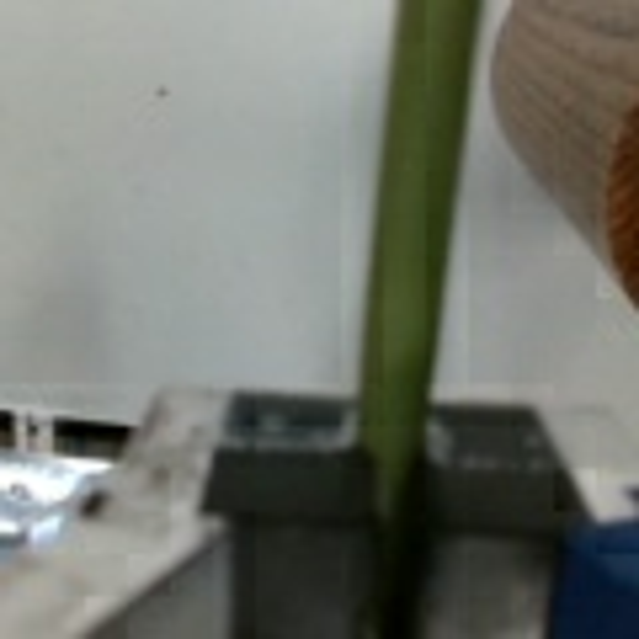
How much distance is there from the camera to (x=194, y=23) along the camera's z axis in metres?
0.286

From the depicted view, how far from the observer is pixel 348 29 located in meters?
0.285

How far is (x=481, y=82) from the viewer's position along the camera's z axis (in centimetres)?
29.3

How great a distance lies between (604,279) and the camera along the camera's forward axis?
326mm

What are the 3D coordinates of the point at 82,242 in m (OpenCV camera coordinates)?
(-0.104, -0.041, 0.322)

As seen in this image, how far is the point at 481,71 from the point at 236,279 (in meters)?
0.123

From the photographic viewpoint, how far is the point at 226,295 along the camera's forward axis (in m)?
0.331

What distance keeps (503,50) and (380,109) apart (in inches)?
1.91

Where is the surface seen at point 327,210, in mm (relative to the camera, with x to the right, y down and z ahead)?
(-7, -52, 314)

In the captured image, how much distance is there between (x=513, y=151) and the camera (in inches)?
11.36

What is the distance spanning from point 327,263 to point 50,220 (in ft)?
0.358

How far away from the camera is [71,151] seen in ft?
1.004

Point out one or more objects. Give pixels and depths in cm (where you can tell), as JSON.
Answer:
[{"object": "vase", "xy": [572, 119], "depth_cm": 18.6}, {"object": "stem", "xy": [412, 268]}]

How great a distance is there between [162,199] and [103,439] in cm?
24.3

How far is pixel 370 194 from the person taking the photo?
0.311m
